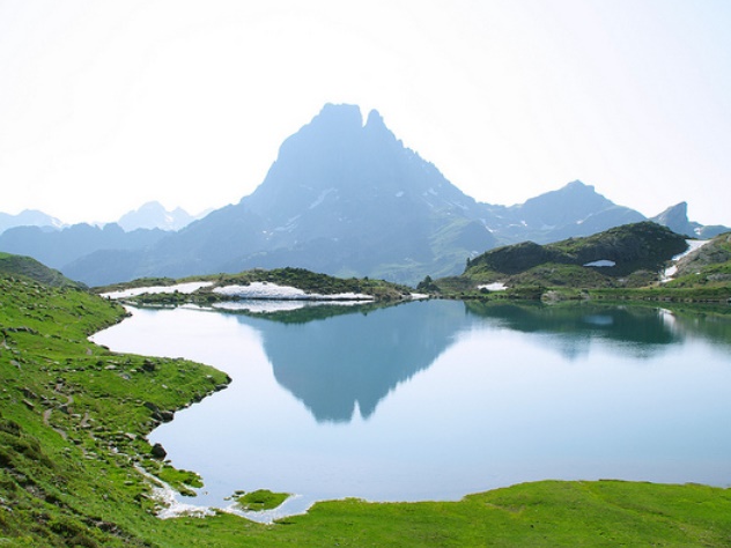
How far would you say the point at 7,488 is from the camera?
73.5ft

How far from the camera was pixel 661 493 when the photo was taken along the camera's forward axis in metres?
37.0

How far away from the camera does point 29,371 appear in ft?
161

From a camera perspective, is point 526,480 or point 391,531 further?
point 526,480

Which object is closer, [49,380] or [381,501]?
[381,501]

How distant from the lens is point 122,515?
26485 millimetres

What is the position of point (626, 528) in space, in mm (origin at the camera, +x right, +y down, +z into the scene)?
(15609, 15225, 31006)

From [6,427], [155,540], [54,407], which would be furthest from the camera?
[54,407]

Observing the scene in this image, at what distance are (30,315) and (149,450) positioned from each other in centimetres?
4888

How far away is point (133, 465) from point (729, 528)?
40.0 meters

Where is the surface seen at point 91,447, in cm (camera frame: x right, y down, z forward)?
(-1999, 1273, 3903)

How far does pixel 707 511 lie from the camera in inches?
1317

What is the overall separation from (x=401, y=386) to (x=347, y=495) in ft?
117

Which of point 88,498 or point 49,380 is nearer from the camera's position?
point 88,498

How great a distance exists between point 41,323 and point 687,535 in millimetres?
83441

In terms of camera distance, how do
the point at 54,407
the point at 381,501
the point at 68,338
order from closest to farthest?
1. the point at 381,501
2. the point at 54,407
3. the point at 68,338

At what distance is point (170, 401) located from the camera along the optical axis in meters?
57.4

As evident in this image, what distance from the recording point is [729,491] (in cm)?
3750

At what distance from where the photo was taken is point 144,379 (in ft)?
194

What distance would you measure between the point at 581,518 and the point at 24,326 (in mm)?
68105

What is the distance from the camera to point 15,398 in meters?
40.6

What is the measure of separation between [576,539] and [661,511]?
27.2ft

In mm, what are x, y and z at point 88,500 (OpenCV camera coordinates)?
(-13666, 11168, 26381)
